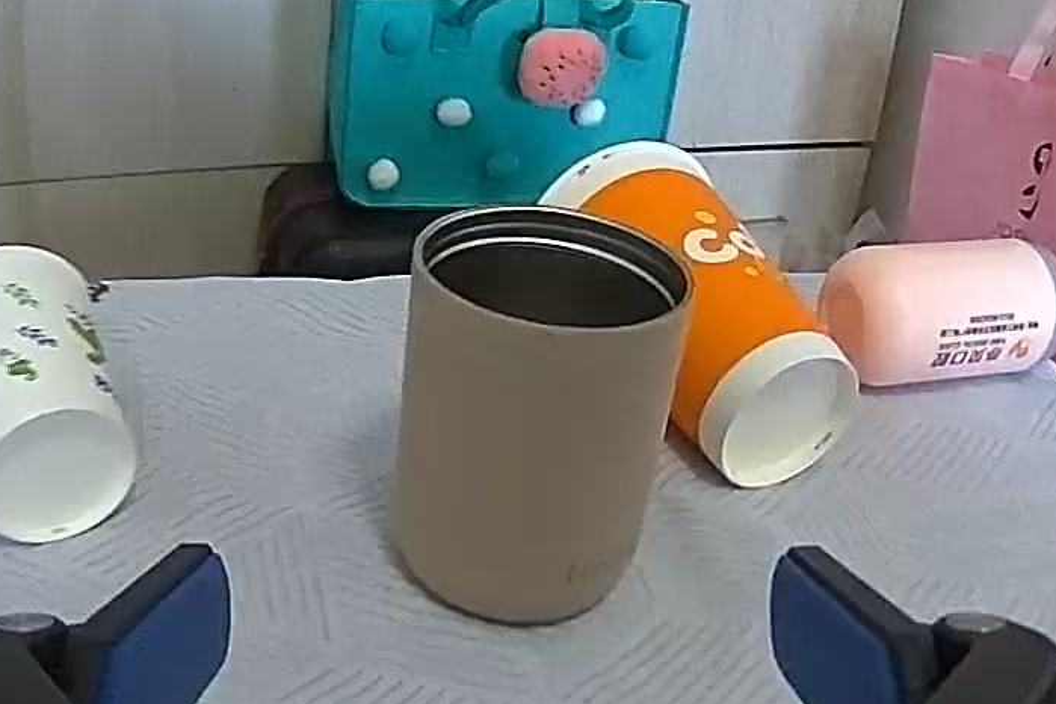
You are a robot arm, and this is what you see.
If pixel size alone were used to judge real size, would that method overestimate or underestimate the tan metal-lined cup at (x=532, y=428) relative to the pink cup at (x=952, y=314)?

overestimate

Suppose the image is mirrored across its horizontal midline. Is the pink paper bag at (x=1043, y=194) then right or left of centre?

right

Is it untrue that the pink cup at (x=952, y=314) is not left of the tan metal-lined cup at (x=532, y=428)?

no

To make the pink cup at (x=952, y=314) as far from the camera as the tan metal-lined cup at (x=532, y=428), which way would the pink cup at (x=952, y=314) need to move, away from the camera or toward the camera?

toward the camera

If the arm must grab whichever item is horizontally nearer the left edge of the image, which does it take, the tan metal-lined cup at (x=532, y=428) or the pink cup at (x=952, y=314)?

the tan metal-lined cup

